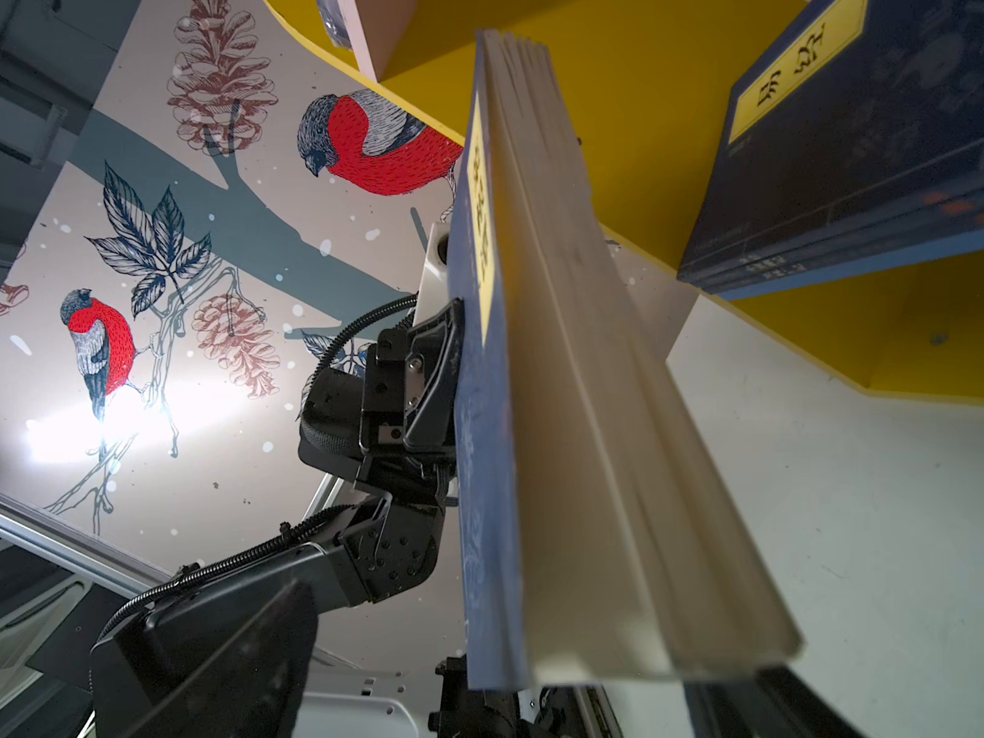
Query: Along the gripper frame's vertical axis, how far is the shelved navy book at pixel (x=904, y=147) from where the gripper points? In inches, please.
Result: Shift 3.4 in up.
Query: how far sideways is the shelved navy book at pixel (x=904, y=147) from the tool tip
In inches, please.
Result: 5.6 in to the right, roughly.
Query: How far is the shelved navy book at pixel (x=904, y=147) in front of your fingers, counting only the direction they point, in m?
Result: Roughly 0.096 m ahead of the tips.
